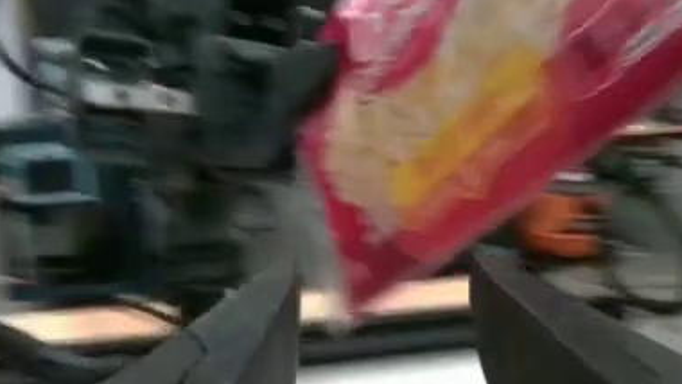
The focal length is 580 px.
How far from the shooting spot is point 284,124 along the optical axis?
0.26 meters

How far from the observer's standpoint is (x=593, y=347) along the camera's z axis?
0.07 metres

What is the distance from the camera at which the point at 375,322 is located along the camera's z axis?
621 mm

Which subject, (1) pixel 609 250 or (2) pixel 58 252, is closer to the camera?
(2) pixel 58 252

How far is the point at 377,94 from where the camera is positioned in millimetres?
199

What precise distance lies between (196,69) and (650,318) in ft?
8.75

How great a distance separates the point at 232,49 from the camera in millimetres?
271

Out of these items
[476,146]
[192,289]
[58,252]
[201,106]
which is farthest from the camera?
[58,252]

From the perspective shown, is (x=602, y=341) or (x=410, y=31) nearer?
(x=602, y=341)

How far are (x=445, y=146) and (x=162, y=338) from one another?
0.49 m

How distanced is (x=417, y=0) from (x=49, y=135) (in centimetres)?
260.0

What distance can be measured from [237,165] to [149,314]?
16.63 inches

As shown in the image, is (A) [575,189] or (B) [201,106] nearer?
(B) [201,106]

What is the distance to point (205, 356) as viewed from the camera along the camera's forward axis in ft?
0.22

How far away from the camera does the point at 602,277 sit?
9.133 ft

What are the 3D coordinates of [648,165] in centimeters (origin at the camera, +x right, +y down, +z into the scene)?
(189.2, -16.1, 358.8)

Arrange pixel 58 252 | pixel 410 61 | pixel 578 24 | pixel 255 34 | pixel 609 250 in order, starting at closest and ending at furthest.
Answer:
pixel 578 24, pixel 410 61, pixel 255 34, pixel 58 252, pixel 609 250

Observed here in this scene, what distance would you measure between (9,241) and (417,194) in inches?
105.74

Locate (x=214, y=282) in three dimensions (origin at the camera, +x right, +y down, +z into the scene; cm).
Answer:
(-11.9, 8.5, 54.2)

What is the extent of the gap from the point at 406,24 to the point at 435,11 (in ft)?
0.05

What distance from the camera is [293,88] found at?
24.1 centimetres

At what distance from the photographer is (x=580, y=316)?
7.9cm

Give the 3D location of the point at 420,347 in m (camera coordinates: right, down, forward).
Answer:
(0.079, 0.155, 0.586)
